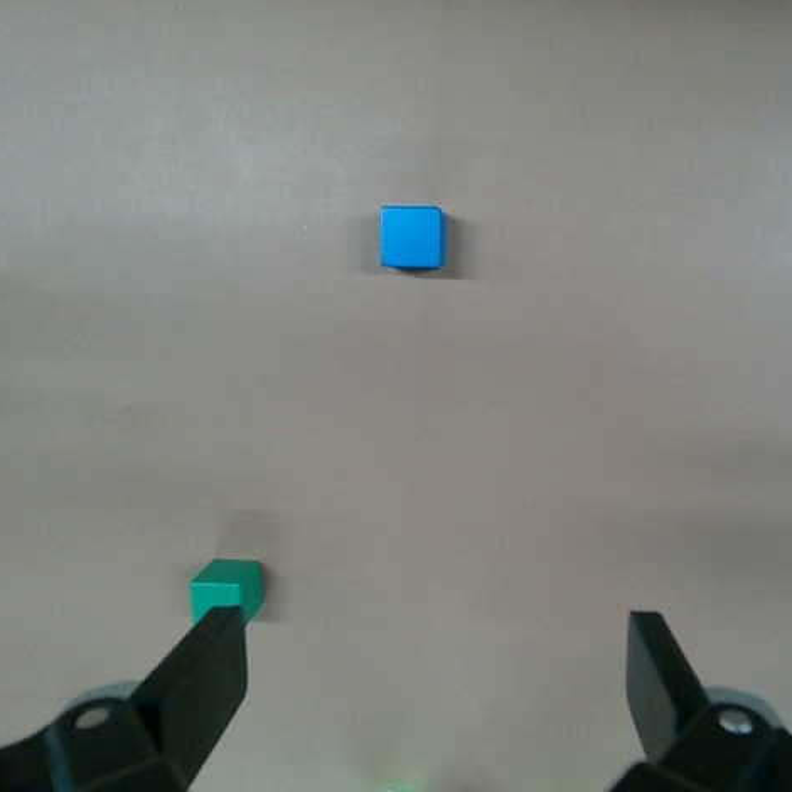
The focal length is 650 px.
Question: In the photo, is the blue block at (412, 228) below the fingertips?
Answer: no

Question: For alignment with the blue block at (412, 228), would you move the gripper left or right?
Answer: left

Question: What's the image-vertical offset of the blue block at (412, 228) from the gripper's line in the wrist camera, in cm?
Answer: up by 14.8

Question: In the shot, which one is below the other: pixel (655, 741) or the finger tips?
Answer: pixel (655, 741)

